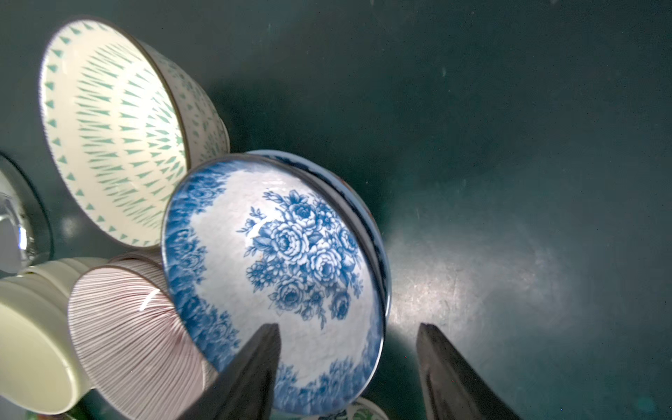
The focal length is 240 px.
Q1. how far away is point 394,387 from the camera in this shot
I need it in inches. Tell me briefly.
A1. Depth: 7.3 inches.

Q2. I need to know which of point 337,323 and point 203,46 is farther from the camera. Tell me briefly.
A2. My answer is point 203,46.

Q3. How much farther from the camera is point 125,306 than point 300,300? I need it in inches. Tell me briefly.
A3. The gap is 1.5 inches.

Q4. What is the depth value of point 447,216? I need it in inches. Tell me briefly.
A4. Roughly 5.7 inches from the viewpoint.

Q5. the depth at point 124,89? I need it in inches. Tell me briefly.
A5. That's 6.1 inches.

